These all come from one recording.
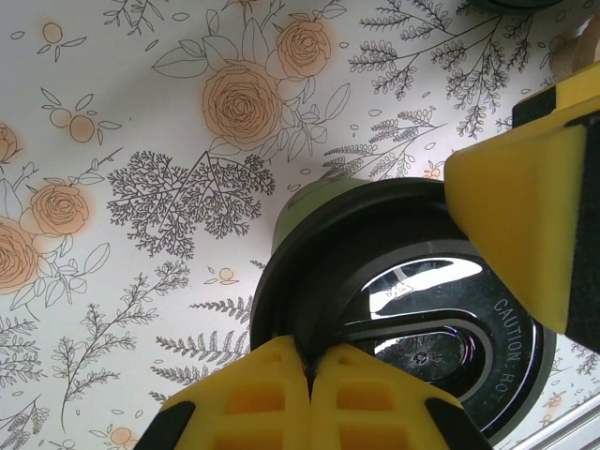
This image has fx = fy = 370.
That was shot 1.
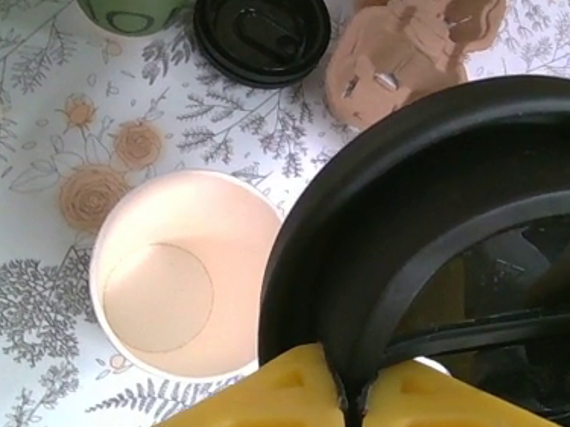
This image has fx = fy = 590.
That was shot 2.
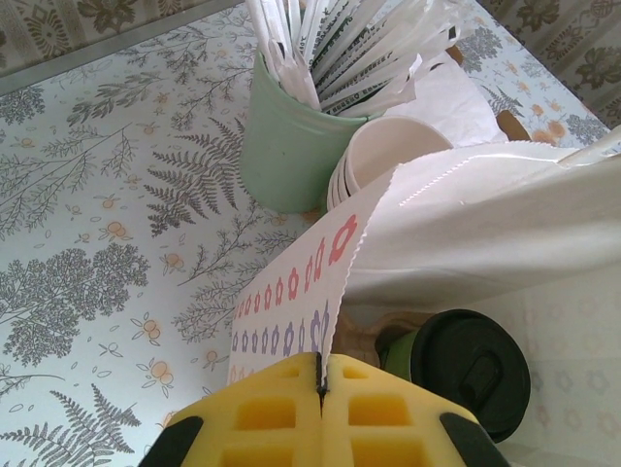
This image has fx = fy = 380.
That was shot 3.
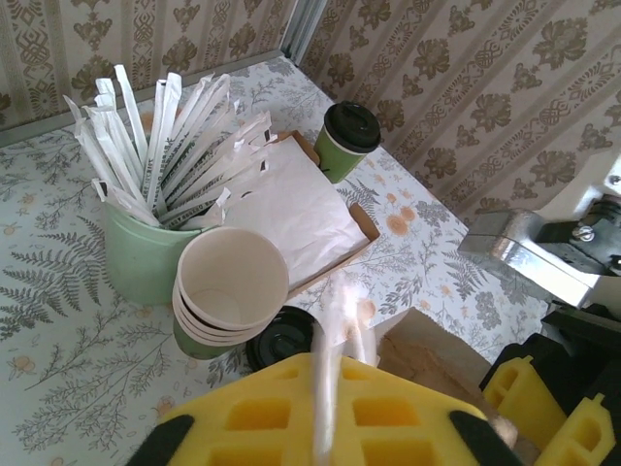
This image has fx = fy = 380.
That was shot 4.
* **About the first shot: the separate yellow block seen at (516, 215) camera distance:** 63 mm.
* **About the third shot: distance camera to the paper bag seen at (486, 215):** 174 mm.
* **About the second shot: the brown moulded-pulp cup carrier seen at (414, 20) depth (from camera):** 415 mm.
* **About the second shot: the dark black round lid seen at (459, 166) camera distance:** 83 mm.
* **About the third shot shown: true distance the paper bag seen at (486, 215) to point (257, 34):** 177 mm.
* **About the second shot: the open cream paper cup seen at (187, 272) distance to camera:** 360 mm.
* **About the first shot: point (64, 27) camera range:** 164 mm.
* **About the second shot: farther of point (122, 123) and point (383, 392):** Point (122, 123).
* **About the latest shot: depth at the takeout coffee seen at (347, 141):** 522 mm.
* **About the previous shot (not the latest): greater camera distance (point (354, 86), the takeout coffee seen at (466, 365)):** Point (354, 86).
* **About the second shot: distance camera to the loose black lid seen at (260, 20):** 399 mm.
